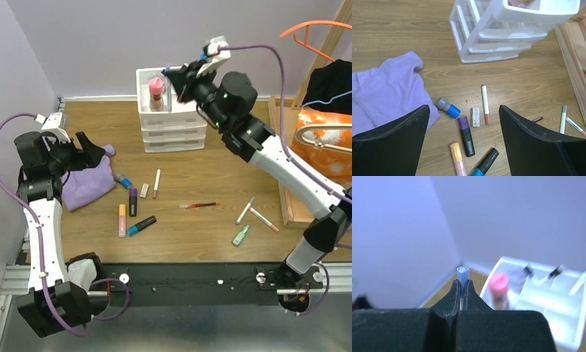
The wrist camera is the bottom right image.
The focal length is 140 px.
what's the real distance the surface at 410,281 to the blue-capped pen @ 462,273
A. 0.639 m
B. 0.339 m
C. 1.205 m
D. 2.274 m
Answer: A.
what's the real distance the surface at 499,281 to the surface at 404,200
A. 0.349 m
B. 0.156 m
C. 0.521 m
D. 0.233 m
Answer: C.
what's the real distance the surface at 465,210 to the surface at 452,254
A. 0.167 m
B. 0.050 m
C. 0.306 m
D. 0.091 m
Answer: C.
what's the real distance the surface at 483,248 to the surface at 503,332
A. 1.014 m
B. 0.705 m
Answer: B.
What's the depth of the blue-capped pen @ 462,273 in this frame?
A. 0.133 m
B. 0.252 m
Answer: A.
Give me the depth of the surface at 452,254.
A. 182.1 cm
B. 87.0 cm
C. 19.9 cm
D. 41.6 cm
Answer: B.
